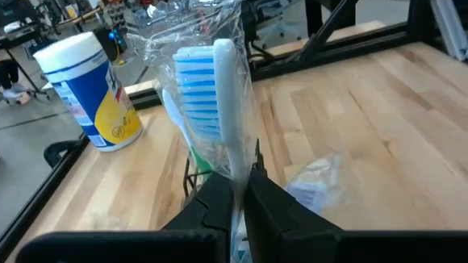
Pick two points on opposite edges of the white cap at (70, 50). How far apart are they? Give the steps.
Actual size ≈ 10.6 cm
Opposite edges: (41, 65), (96, 38)
Size in pixels = √((96 - 41)² + (65 - 38)²) = 61 px
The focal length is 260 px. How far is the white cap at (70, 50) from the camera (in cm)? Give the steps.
Depth = focal length · actual size / size in pixels = 260 · 10.6 / 61 = 45.2 cm
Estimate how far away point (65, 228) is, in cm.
40.5
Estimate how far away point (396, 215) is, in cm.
28.3
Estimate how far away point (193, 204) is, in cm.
7.2
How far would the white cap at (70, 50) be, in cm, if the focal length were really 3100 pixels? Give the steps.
Depth = focal length · actual size / size in pixels = 3100 · 10.6 / 61 = 538.7 cm
